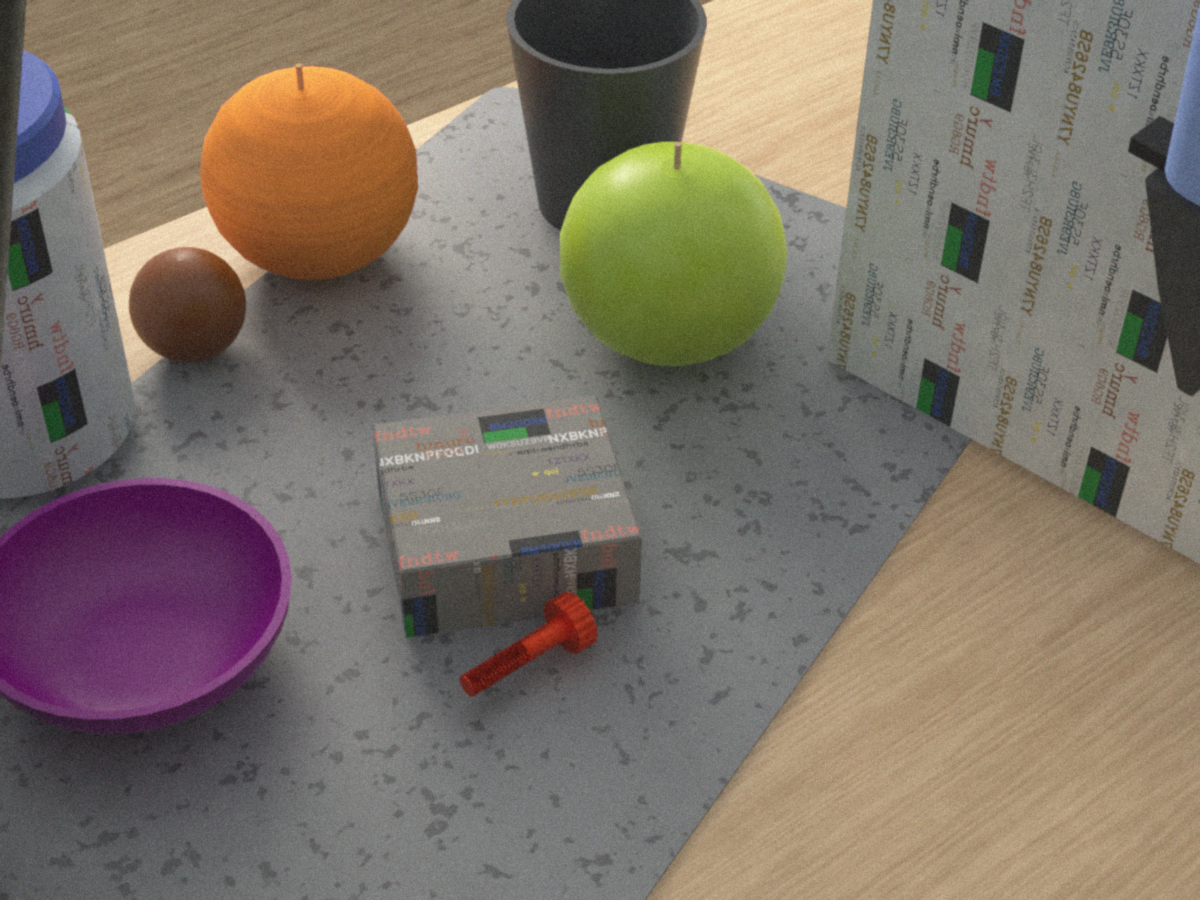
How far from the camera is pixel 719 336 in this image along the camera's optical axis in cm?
68.7

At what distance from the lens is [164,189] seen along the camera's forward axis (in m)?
2.187

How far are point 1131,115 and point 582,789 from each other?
0.859 ft

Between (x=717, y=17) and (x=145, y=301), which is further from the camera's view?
(x=717, y=17)

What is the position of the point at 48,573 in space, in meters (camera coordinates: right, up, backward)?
(-0.180, -0.040, -0.625)

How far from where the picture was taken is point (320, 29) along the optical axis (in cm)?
244.0

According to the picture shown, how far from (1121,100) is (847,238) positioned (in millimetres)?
132

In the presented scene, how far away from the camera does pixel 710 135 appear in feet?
2.745

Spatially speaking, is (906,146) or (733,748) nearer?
(733,748)

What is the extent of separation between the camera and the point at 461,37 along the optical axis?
95.72 inches

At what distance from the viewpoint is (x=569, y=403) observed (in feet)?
2.162

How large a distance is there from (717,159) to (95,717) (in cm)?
29.4

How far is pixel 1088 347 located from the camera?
63.5 centimetres

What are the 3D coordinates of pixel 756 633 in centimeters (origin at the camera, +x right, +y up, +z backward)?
(5.1, -6.0, -62.7)

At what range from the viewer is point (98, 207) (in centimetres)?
216.0

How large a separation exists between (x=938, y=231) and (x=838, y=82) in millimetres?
234
